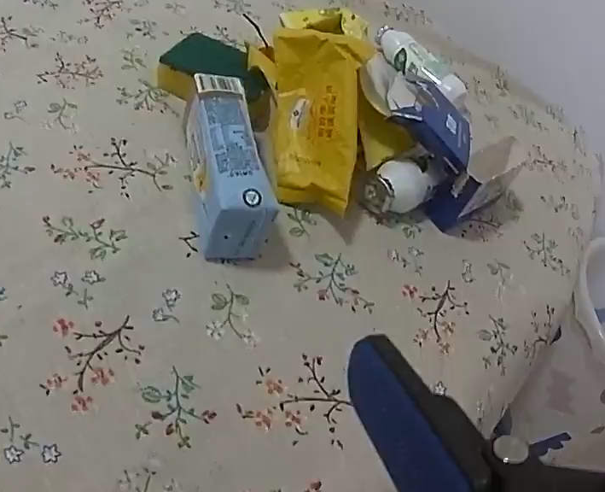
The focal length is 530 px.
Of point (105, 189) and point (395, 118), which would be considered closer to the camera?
point (105, 189)

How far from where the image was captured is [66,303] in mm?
262

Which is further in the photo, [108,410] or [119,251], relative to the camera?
[119,251]

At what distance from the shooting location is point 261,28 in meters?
0.51

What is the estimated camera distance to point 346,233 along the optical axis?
0.36 m

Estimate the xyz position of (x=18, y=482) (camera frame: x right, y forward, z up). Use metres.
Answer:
(-0.121, 0.199, -0.114)

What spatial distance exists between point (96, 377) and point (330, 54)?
0.24 meters

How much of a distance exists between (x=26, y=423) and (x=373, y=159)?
28.7cm

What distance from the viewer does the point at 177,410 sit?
24.7 centimetres

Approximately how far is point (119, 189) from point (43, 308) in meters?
0.10

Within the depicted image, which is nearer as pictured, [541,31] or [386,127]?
[386,127]

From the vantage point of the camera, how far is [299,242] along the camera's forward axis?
340mm

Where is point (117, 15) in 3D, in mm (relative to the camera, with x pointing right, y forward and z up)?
(-167, 442, 220)

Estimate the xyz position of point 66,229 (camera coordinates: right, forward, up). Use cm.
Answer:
(-13.9, 28.8, 0.9)

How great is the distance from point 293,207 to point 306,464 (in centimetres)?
17.2

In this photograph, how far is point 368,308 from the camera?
0.32 metres

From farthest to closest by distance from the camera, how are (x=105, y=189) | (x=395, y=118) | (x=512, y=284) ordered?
(x=512, y=284)
(x=395, y=118)
(x=105, y=189)

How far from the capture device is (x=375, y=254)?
0.35m

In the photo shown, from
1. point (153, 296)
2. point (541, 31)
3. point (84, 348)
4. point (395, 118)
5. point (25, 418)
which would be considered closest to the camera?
point (25, 418)

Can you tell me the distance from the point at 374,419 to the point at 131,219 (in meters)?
0.24

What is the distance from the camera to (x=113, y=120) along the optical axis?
0.36 meters

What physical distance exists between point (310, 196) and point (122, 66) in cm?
19.7

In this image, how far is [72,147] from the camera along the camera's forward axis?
1.089 ft
